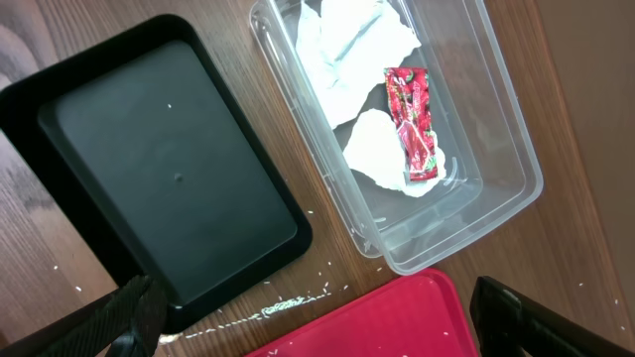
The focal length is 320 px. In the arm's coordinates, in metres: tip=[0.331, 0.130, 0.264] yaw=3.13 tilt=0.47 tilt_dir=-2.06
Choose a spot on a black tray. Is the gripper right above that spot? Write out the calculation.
Black tray: pixel (124, 124)
Going straight down, the gripper lands at: (261, 198)
Gap right in the picture ~ -0.140 m
Gap up in the picture ~ 0.077 m
Picture right, in the arm's axes = (cos(yaw), sin(yaw)) = (cos(3.13), sin(3.13)) = (-1.000, 0.012)
Picture up, in the arm's axes = (-sin(yaw), cos(yaw)) = (-0.012, -1.000)
Move = gap right * picture right + gap up * picture up = -0.140 * (-1.000, 0.012) + 0.077 * (-0.012, -1.000) = (0.139, -0.079) m
Target = tip + move = (0.331, 0.130) + (0.139, -0.079) = (0.470, 0.051) m
Length of the move = sqrt(0.139**2 + (-0.079)**2) = 0.160 m
Lined up (within 0.02 m)? 0.160 >= 0.02, so no
